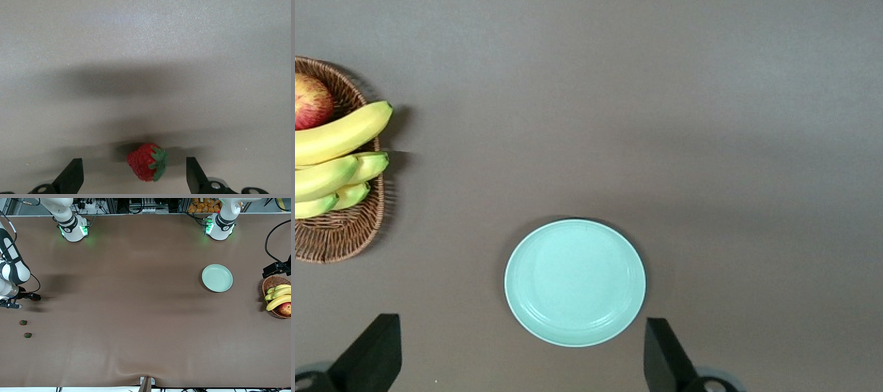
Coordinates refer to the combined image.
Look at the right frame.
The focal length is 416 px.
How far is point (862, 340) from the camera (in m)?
0.61
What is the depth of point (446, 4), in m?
0.52
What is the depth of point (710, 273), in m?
0.60
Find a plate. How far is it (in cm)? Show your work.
Position in the image: (573, 283)
Edges: (527, 330), (623, 234)
Size in the image = √((623 - 527)² + (330 - 234)²) = 136 px
True size ≈ 20.2 cm
Depth = focal length × true size / size in the image = 416 × 20.2 / 136 = 61.8 cm
